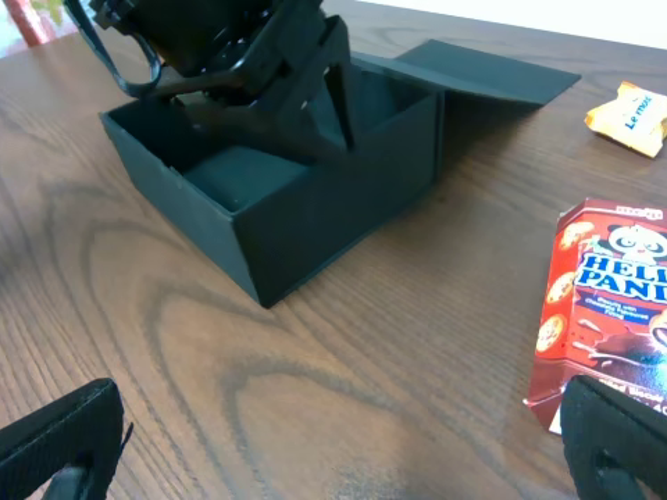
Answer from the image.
Assuming camera axes x right, y up, z backward, what's the position vector of the yellow cracker packet with respect to the gripper fingertips, in metres?
[0.248, 0.141, -0.271]
